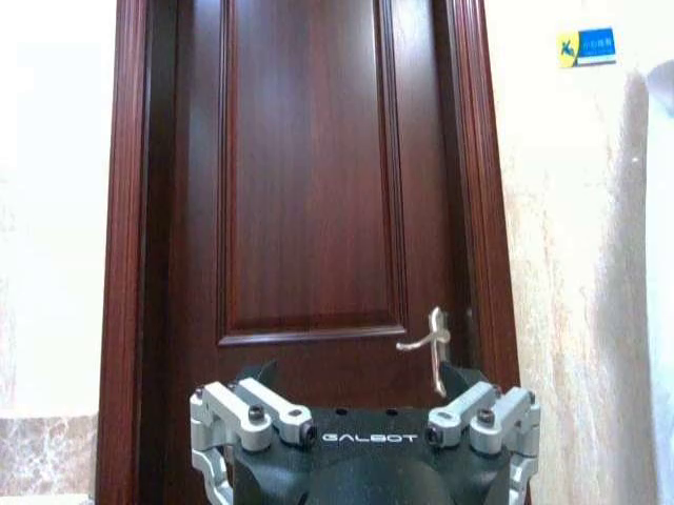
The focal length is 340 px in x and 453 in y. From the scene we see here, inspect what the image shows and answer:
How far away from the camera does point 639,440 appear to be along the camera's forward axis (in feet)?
2.062

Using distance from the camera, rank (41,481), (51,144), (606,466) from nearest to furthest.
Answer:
(606,466) < (41,481) < (51,144)

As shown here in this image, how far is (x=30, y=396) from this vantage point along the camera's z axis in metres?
0.725

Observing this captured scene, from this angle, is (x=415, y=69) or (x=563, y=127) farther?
(x=415, y=69)

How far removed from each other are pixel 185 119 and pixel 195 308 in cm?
36.1

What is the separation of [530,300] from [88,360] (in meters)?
0.920

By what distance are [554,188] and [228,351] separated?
75.4 cm

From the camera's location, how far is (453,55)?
0.757m

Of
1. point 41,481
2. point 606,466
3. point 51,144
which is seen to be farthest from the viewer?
point 51,144

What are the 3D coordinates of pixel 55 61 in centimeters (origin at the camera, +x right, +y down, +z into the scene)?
(-68.2, -35.5, 81.6)

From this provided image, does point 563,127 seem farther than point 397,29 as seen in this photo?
No

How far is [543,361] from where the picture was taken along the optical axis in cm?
65.8

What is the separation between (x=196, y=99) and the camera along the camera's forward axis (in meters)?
0.869

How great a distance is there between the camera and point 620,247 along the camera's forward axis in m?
0.674

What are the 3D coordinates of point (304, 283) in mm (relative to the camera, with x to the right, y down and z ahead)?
(-82, 44, 800)

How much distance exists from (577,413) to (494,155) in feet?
1.338

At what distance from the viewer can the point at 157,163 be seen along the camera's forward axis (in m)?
0.774

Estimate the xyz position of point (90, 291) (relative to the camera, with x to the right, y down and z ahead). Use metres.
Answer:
(-0.549, 0.055, 0.747)

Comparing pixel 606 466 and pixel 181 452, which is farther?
pixel 181 452

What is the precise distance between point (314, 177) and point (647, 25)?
2.516 ft

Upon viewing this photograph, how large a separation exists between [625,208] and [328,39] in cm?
72.5

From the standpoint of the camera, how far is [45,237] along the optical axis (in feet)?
2.522

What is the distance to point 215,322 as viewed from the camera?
2.604 feet
